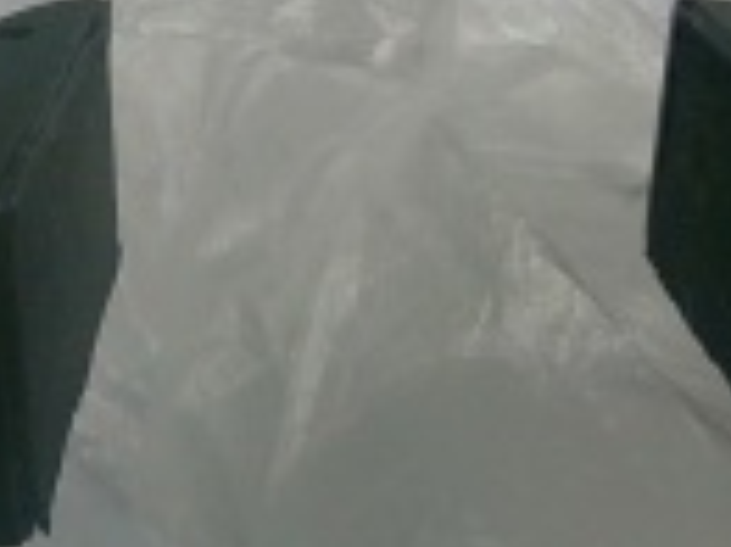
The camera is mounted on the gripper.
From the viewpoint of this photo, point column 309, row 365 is 14.4 cm away.
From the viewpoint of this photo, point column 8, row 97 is 8.8 cm away.
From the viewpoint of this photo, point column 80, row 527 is 13.6 cm away.
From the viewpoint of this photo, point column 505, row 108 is 16.7 cm away.
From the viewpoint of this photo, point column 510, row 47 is 17.3 cm away.
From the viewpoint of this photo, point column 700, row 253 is 10.2 cm away.
